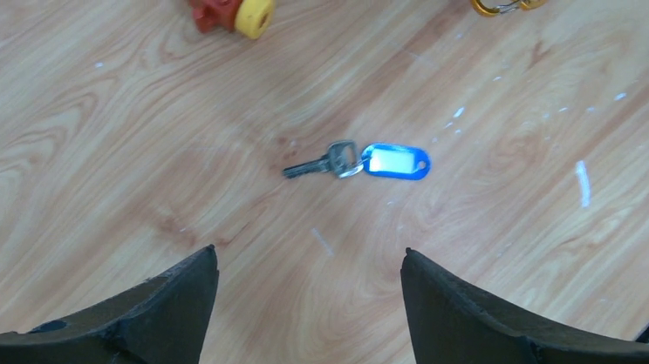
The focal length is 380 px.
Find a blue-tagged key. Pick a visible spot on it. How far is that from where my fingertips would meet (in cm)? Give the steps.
Where the fingertips would meet: at (309, 256), depth ≈ 14.9 cm
Blue-tagged key: at (397, 161), depth ≈ 25.7 cm
Ahead = object depth - fingertip depth = 25.7 - 14.9 = 10.8 cm
Right of the fingertips ≈ 5.9 cm
Down from the fingertips ≈ -5.2 cm
Total distance = √(ahead² + right² + down²) = √(10.8² + 5.9² + (-5.2)²) = 13.4 cm
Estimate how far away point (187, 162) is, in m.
0.247
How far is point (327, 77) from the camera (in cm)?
25.6
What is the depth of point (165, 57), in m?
0.246
